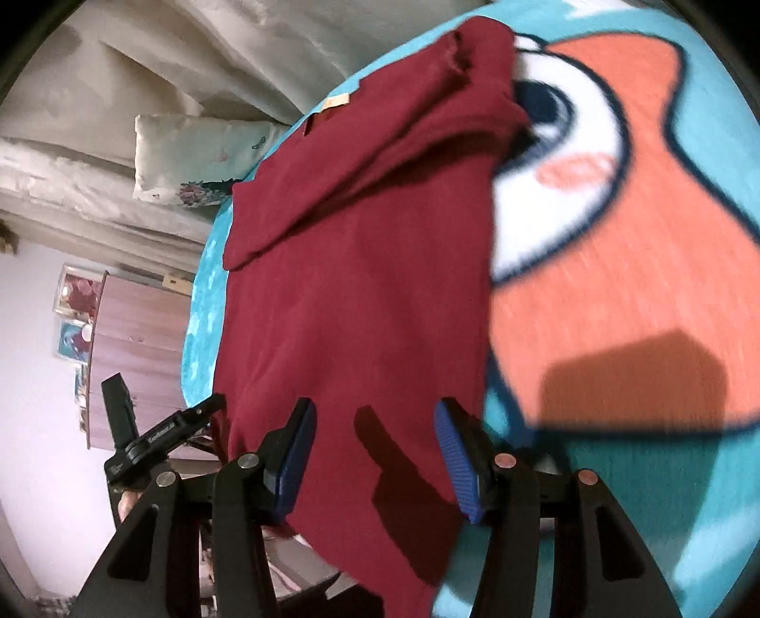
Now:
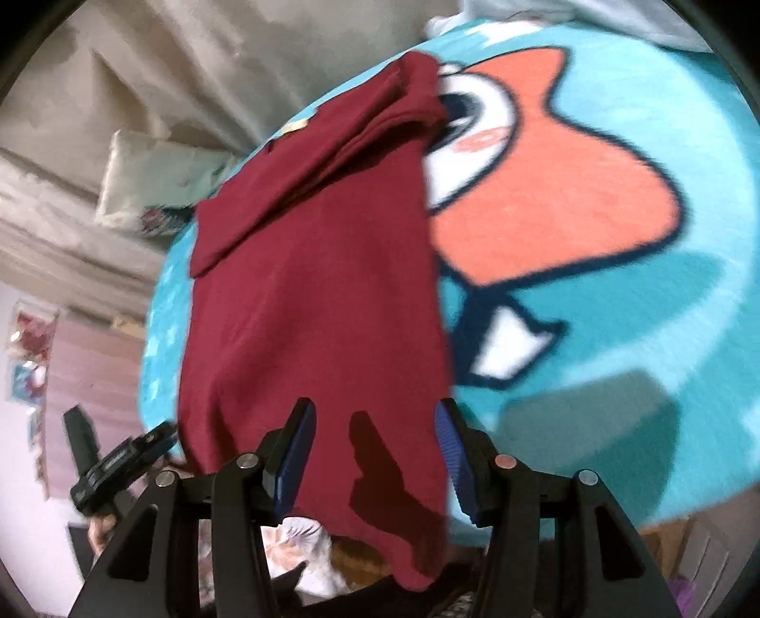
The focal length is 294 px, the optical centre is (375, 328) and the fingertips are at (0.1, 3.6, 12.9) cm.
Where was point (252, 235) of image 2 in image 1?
[285, 239]
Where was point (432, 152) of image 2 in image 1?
[506, 172]
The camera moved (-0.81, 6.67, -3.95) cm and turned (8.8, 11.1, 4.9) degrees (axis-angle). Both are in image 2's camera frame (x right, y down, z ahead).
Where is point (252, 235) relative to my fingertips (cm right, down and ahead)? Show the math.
In image 1: (285, 239)
Lens distortion: too large to triangulate
Depth: about 27.3 cm
Right of the camera: about -12.6 cm
Down from the camera: about -9.6 cm
From the fingertips = (right, down, depth) - fingertips = (-12.6, -9.6, 27.3) - (0.1, 3.6, 12.9) = (-12.7, -13.2, 14.4) cm
Would closing now pinch that exact spot? no
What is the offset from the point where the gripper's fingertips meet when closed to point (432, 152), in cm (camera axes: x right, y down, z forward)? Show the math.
In image 1: (506, 172)
Lens distortion: too large to triangulate
Depth: about 18.2 cm
Right of the camera: about 4.1 cm
Down from the camera: about -12.7 cm
From the fingertips = (right, down, depth) - fingertips = (4.1, -12.7, 18.2) - (0.1, 3.6, 12.9) = (4.0, -16.3, 5.3) cm
Would closing now pinch that exact spot? no
